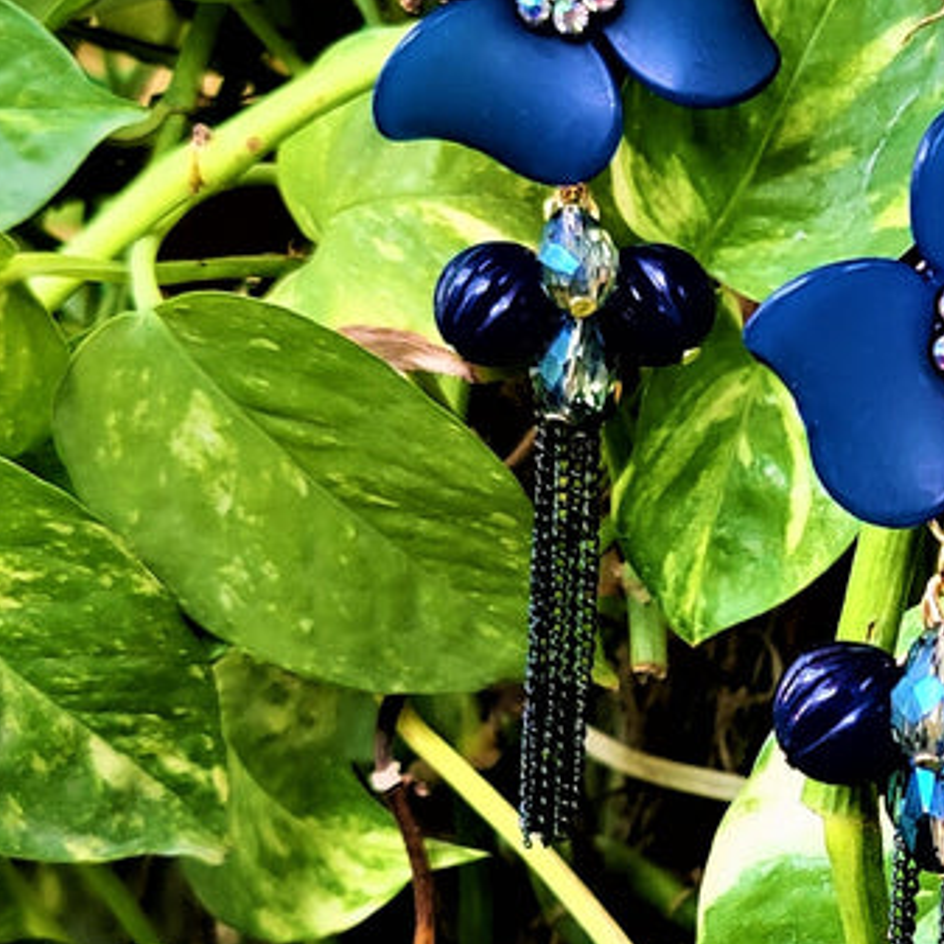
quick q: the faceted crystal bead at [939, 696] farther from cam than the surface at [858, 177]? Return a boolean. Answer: False
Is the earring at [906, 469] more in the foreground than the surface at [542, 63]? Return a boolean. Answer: True
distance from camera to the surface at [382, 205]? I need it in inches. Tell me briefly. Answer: Relative to the camera, the surface at [382, 205] sits at a depth of 10.8 inches.
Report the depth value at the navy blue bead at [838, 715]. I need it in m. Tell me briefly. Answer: The distance between the lens and the navy blue bead at [838, 715] is 0.210 metres.
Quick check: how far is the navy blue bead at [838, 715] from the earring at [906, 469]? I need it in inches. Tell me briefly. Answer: Between the navy blue bead at [838, 715] and the earring at [906, 469], the distance is 0.8 inches.
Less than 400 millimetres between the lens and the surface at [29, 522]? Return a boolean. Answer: True
